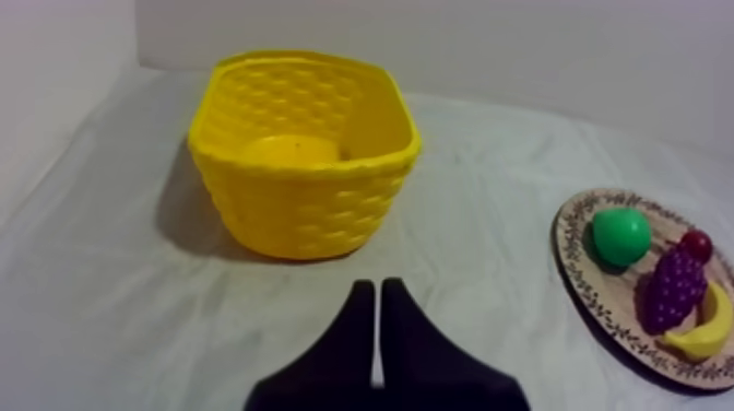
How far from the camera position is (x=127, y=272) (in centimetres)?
33.0

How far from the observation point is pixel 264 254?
363 mm

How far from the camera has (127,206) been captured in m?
0.39

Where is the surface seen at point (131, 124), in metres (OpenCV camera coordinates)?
(-0.322, -0.116, 0.507)

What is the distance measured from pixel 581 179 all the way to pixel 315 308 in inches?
17.12

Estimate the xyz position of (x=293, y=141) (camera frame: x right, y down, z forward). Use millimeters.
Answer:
(-90, -83, 511)

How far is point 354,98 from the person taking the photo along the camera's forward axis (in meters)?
0.49

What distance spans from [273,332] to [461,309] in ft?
0.53

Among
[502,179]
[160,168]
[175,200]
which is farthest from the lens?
[502,179]

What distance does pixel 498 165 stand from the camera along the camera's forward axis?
54.8 cm

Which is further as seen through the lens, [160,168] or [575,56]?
[575,56]

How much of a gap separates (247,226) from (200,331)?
0.10 metres

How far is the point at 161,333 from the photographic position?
292 millimetres

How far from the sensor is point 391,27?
0.62 metres

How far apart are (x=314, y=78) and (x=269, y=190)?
0.23 metres

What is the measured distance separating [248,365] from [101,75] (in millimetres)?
501

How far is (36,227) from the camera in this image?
1.128 feet

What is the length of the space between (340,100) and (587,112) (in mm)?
506

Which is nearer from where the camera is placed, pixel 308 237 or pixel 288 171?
pixel 288 171

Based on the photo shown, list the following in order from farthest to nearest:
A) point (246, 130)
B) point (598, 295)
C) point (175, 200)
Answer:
point (246, 130), point (175, 200), point (598, 295)

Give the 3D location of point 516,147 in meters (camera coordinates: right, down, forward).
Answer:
(0.223, -0.092, 0.600)

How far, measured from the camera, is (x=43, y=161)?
410 millimetres

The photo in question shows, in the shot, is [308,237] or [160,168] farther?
[160,168]
